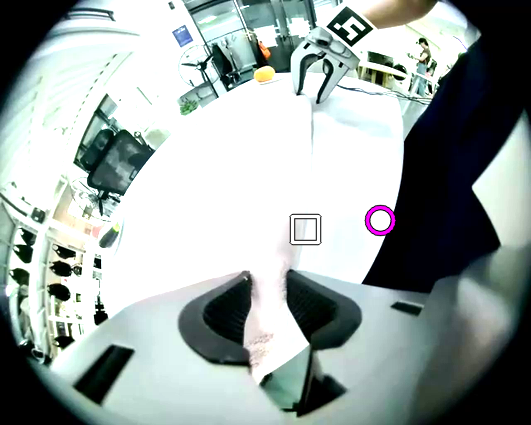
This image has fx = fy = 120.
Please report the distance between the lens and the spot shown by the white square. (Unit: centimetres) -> Estimated at 12.0 cm.
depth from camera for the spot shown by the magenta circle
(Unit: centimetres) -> It's 10.2 cm away.
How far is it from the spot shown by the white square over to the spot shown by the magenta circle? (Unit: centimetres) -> Straight line: 8.1 cm.
